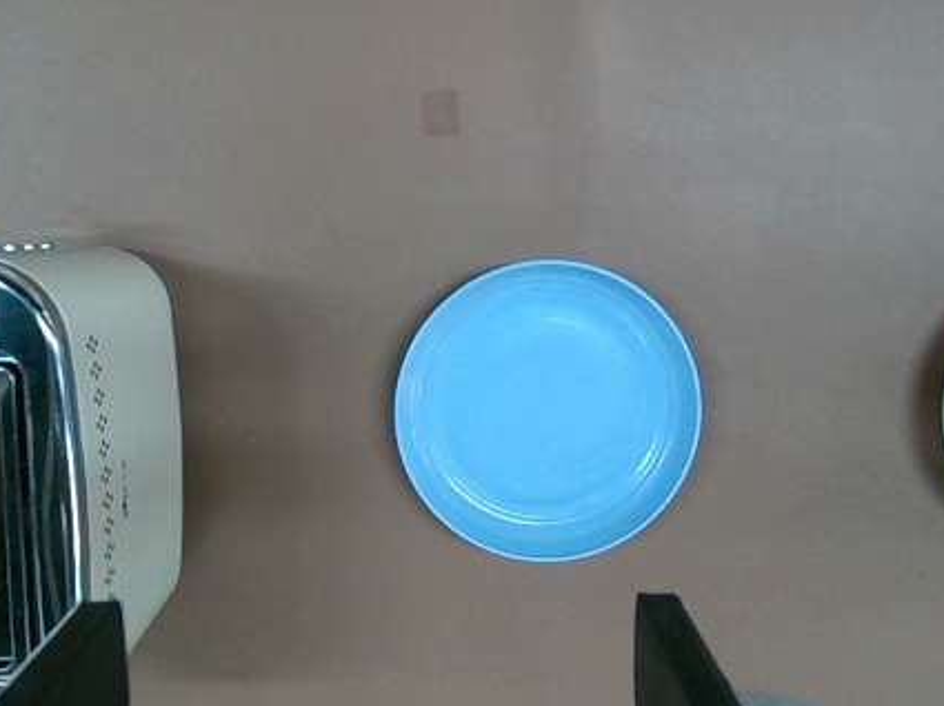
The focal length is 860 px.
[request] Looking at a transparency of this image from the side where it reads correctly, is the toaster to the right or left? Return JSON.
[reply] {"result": "left"}
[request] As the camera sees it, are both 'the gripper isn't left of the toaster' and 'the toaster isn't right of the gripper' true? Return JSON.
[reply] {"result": "yes"}
